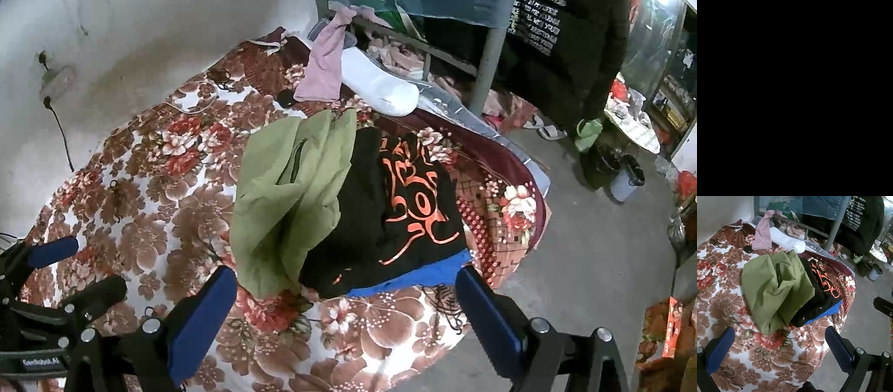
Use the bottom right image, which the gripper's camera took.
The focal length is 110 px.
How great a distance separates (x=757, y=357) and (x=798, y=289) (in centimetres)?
36.3

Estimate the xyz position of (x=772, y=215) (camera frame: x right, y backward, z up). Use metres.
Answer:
(-0.192, -0.873, 0.788)

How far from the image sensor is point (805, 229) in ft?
2.80

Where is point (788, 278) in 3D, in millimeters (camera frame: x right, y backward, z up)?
(-23, -404, 56)

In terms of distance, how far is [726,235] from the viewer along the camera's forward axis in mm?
767

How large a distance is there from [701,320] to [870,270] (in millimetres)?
2761

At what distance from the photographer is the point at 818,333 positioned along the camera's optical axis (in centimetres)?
54.6

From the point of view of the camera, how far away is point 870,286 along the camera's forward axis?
185.2 centimetres

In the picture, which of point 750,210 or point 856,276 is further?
point 856,276

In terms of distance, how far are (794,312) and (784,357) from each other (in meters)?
0.23

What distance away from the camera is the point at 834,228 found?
68.4 cm

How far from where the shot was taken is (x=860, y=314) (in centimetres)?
141.3

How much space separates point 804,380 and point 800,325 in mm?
286

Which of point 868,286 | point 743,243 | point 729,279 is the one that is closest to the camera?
point 729,279

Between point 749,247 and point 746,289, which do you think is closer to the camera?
point 746,289

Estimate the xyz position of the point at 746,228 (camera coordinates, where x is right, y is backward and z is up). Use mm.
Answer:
(-449, -855, 647)

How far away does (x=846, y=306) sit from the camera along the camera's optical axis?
25.62 inches

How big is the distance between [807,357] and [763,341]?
23.0 centimetres

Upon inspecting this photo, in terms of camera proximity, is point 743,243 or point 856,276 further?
point 856,276

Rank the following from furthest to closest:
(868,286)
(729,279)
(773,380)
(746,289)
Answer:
(868,286), (729,279), (746,289), (773,380)

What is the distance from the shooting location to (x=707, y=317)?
466 mm

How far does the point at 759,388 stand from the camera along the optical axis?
0.34 meters

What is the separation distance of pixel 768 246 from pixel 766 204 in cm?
65.1
